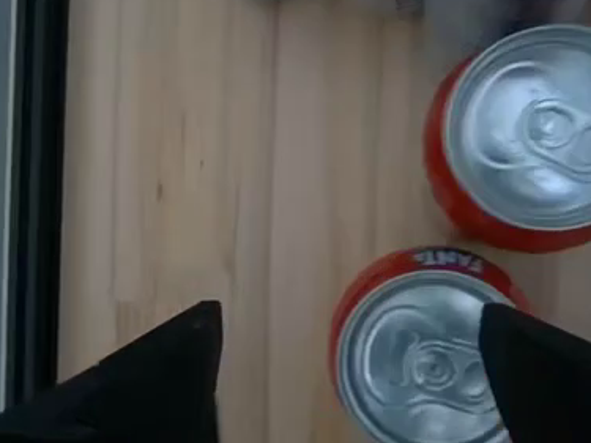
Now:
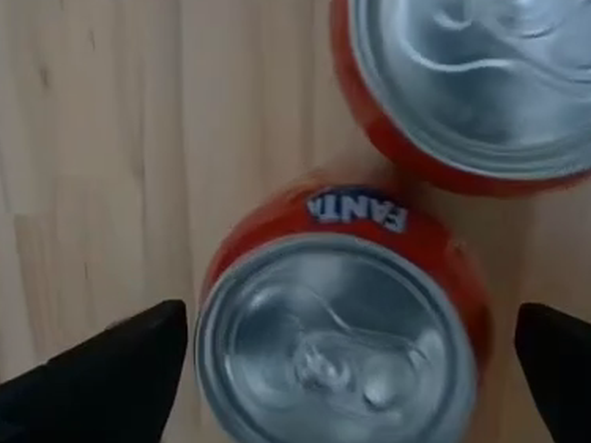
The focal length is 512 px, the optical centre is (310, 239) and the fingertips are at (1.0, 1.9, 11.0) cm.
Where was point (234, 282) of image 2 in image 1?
[366, 308]
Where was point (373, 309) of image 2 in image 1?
[463, 320]
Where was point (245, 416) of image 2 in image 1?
[368, 414]
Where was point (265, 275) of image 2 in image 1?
[389, 303]
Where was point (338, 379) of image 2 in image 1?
[442, 376]
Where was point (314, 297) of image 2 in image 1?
[423, 316]
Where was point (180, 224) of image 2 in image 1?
[262, 312]
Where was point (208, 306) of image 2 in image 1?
[347, 325]
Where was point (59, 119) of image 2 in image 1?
[167, 224]
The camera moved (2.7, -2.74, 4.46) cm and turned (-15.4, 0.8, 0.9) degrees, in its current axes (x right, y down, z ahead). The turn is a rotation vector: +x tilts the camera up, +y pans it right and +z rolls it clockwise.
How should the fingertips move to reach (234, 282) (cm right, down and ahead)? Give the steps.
Match in image 1: (366, 308)
Lens distortion: small
With the camera's turn undone = (366, 308) rotated by (15.4, -0.8, -0.9) degrees = (359, 169)
Shift in x = 359 - 234 = 125 px
Pixels from centre = 359 - 310 = 49 px
Depth = (focal length * move right - pixels from centre * move ahead) / shift = (512 * 2.7 - 49 * 4.46) / 125 = (1382.4 - 218.54) / 125 = 1163.86 / 125 = 9.3 cm
Right of the camera = (x - centre x) * depth / focal length = (234 - 310) * 9.3 / 512 = -1.4 cm
Down from the camera = (y - centre y) * depth / focal length = (282 - 239) * 9.3 / 512 = 0.8 cm
Offset = (right, down, depth) - fingertips = (-1.4, 0.8, 9.3) - (1.0, 1.9, 11.0) = (-2.4, -1.1, -1.7) cm
Between the fingers? maybe
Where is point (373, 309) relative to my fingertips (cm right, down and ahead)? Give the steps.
Match in image 1: (463, 320)
Lens distortion: small
With the camera's turn undone = (463, 320) rotated by (15.4, -0.8, -0.9) degrees = (455, 179)
Shift in y = 179 - 309 = -130 px
Pixels from centre = 179 - 239 = -60 px
Depth = (focal length * move down - pixels from centre * move ahead) / shift = (512 * (-2.74) - (-60) * 4.46) / (-130) = (-1402.88 - (-267.6)) / (-130) = -1135.28 / (-130) = 8.7 cm
Right of the camera = (x - centre x) * depth / focal length = (373 - 310) * 8.7 / 512 = 1.1 cm
Down from the camera = (y - centre y) * depth / focal length = (309 - 239) * 8.7 / 512 = 1.2 cm
Offset = (right, down, depth) - fingertips = (1.1, 1.2, 8.7) - (1.0, 1.9, 11.0) = (0.1, -0.7, -2.3) cm
Between the fingers? maybe
